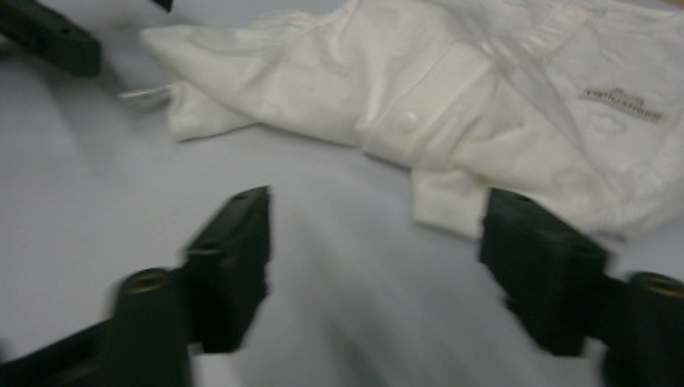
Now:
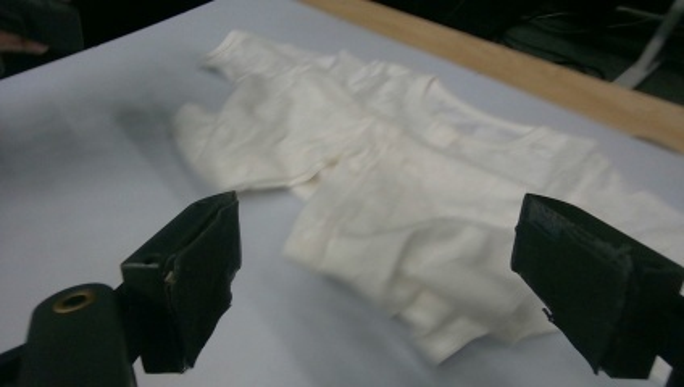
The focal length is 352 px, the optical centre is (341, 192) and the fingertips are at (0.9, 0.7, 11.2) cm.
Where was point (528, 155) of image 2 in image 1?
[676, 37]
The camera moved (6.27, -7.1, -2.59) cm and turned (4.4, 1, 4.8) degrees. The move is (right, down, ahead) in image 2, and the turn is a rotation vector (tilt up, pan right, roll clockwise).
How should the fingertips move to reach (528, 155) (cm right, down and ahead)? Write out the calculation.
In image 1: (676, 37)
Lens distortion: small
With the camera's turn undone = (676, 37) rotated by (-4.4, -1, -4.8) degrees = (642, 45)
Parallax in x = 642 - 528 = 114 px
Pixels from centre = 642 - 341 = 301 px
Depth = (focal length * move right - pixels from centre * move ahead) / parallax = (352 * 6.27 - 301 * (-2.59)) / 114 = (2207.04 - (-779.59)) / 114 = 2986.63 / 114 = 26.2 cm
Right of the camera = (x - centre x) * depth / focal length = (528 - 341) * 26.2 / 352 = 13.9 cm
Down from the camera = (y - centre y) * depth / focal length = (155 - 192) * 26.2 / 352 = -2.8 cm
Offset = (right, down, depth) - fingertips = (13.9, -2.8, 26.2) - (0.9, 0.7, 11.2) = (13.0, -3.5, 15.0) cm
Between the fingers? no
